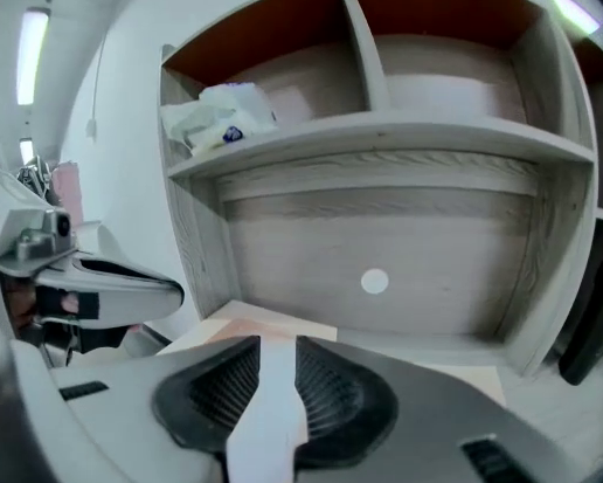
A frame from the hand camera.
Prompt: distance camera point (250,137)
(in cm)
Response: 17.7cm

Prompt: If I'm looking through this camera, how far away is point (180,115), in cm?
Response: 19.5cm

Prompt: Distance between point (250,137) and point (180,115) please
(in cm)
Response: 14.0cm

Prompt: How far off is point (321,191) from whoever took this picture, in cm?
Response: 29.4cm

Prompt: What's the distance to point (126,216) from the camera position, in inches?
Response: 22.7in

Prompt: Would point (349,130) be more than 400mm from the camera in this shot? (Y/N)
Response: N

